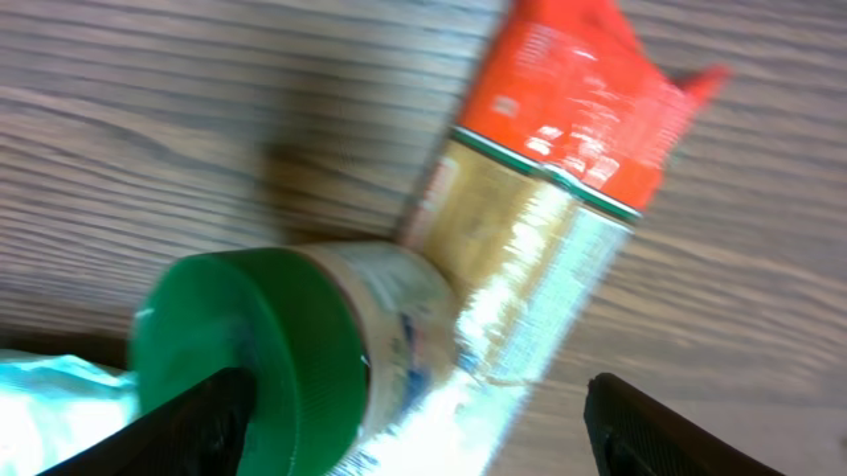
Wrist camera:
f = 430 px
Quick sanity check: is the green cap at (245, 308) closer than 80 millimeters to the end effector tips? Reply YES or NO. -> YES.
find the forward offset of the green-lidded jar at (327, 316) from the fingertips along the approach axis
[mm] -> I'd say 12 millimeters.
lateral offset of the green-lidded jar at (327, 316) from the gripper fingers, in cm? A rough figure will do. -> Approximately 2 centimeters to the left.
